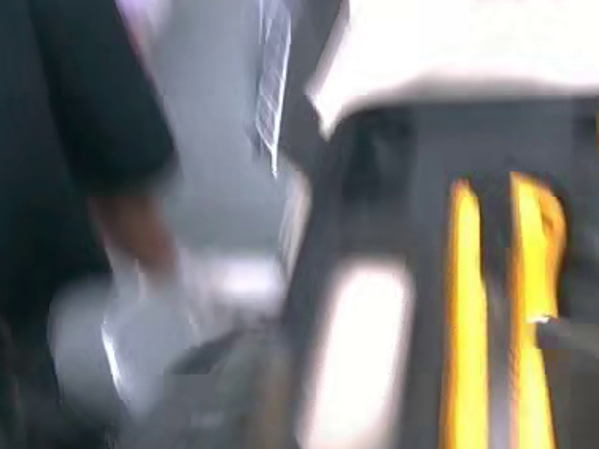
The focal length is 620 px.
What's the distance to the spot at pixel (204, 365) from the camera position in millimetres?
Around 83mm.
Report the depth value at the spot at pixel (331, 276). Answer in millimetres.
Around 210mm.
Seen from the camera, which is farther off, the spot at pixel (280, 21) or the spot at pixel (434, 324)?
The spot at pixel (434, 324).
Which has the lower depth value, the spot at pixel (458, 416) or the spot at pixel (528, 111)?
The spot at pixel (458, 416).
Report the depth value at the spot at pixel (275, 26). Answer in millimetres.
Around 142mm.
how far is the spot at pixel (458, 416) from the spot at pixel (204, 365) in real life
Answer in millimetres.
Around 104mm.
